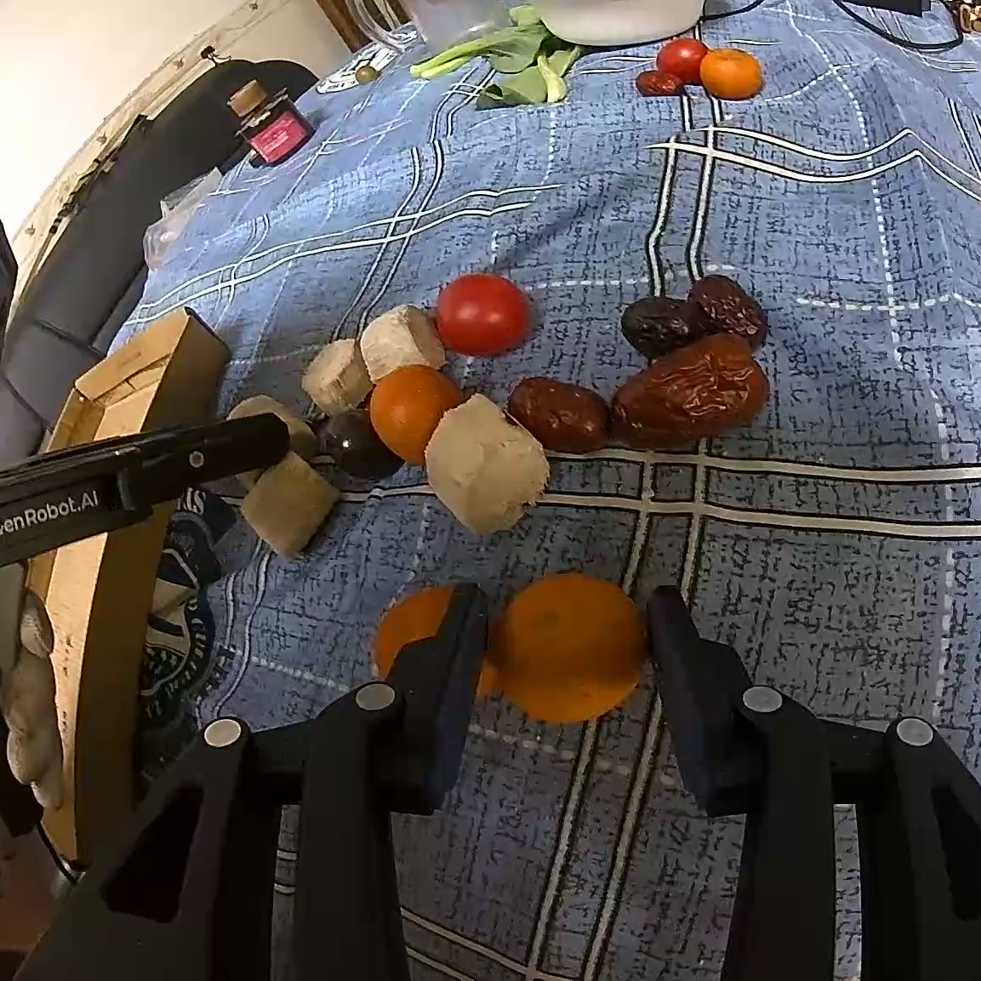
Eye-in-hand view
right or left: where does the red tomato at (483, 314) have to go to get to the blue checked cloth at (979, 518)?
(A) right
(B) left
(A)
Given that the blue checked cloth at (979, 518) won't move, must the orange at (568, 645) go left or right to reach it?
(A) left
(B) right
(B)
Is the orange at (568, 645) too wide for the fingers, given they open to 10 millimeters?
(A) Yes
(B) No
(A)
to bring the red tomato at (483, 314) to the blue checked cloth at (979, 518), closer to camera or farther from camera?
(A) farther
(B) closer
(B)
